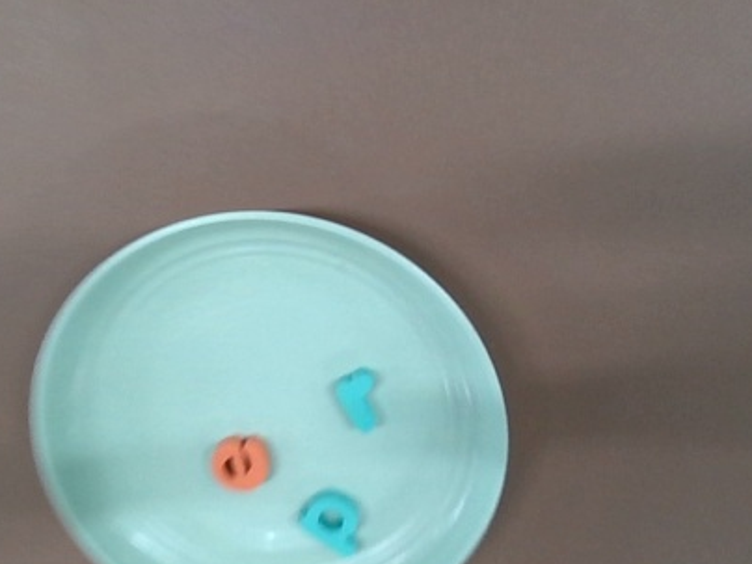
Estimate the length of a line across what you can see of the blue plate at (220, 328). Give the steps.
Actual size: about 19.8 cm
Edges: (32, 427), (507, 427)
Size in the image = 507 - 32 = 475 px
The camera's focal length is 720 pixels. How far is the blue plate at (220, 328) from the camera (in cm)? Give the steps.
Depth = focal length * actual size / size in the image = 720 * 19.8 / 475 = 30.0 cm
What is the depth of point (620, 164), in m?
0.267
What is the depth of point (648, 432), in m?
0.305
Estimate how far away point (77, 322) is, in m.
0.294
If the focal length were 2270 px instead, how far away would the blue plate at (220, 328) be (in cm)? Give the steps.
Depth = focal length * actual size / size in the image = 2270 * 19.8 / 475 = 94.6 cm
